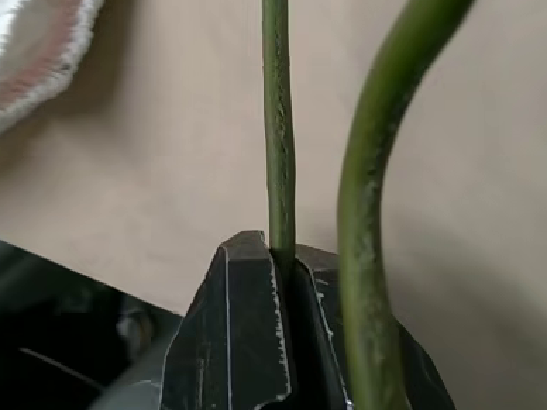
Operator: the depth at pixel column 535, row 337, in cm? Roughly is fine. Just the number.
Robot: 10
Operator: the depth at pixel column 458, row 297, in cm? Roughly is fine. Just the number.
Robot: 11
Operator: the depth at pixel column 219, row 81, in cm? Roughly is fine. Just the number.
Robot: 13
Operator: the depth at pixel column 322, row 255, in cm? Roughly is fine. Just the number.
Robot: 8
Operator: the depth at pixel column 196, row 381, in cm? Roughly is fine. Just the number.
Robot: 6
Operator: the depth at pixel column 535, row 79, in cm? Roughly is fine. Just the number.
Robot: 10
